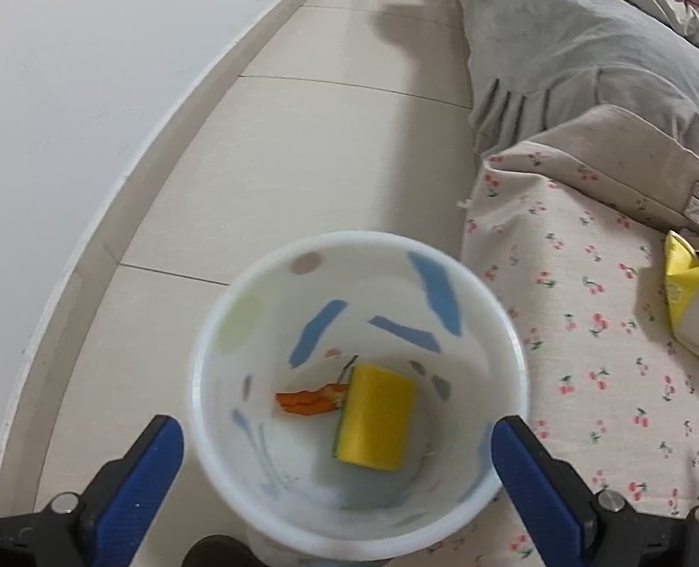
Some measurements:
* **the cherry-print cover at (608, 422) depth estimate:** 180 millimetres
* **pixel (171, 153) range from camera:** 663 millimetres
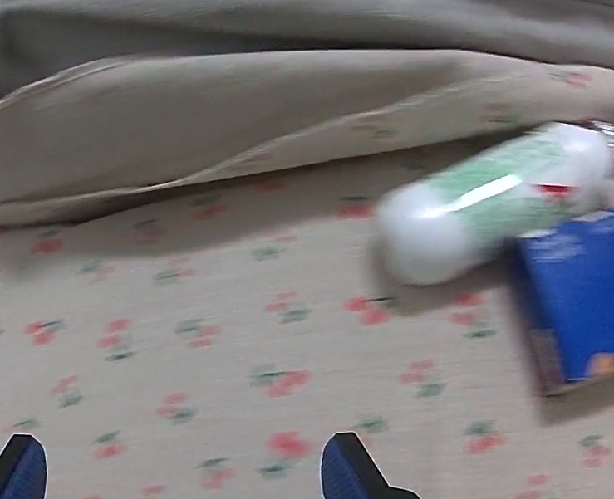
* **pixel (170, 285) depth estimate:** 217 millimetres
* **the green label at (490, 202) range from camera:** 180 millimetres
